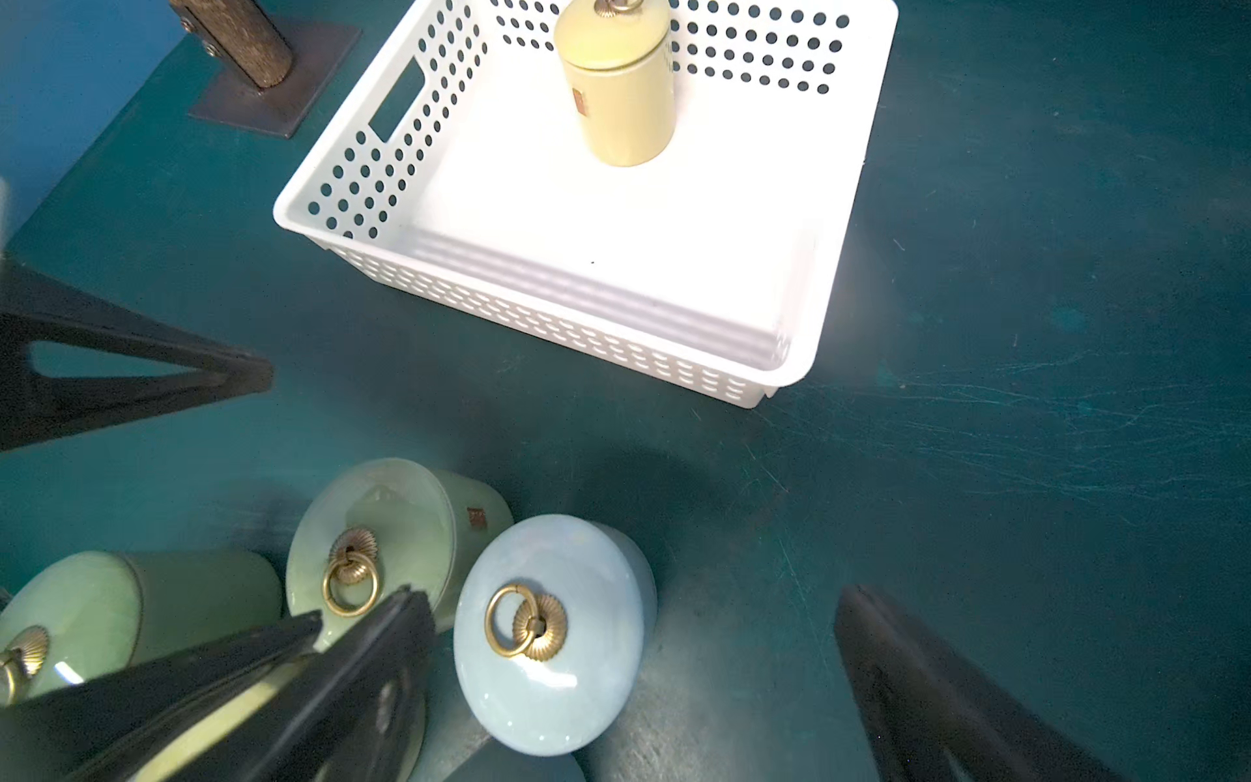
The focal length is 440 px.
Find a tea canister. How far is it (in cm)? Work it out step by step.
Location: (610, 34)
Endpoints: (569, 85), (672, 78)
Apparent size = sqrt((672 - 569)^2 + (85 - 78)^2) = 103 px
True size ≈ 7.3 cm
Depth = focal length * true size / apparent size = 440 * 7.3 / 103 = 31.2 cm
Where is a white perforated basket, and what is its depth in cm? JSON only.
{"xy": [666, 264], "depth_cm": 33.1}
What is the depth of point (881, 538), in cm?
25.6
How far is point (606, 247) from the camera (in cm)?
34.1
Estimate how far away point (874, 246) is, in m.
0.315
